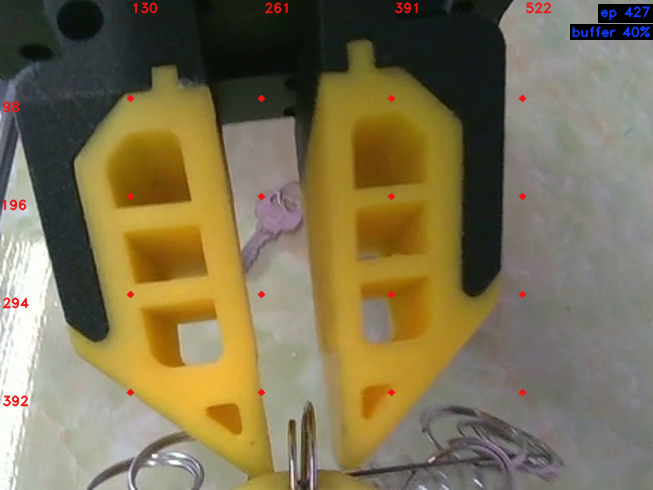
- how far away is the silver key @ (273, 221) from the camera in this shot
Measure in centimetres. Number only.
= 30.1
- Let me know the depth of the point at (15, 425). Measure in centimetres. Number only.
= 23.8
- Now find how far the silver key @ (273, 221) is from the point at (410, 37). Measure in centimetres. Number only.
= 22.3
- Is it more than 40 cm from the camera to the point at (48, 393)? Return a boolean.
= false
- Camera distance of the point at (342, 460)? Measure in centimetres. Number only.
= 9.4
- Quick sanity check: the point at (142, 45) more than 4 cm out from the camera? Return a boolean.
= true
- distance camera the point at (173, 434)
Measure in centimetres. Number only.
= 24.7
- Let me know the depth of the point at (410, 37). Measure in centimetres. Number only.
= 8.3
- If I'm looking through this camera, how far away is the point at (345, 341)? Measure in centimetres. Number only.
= 8.8
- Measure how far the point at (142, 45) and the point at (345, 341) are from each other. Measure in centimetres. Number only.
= 5.1
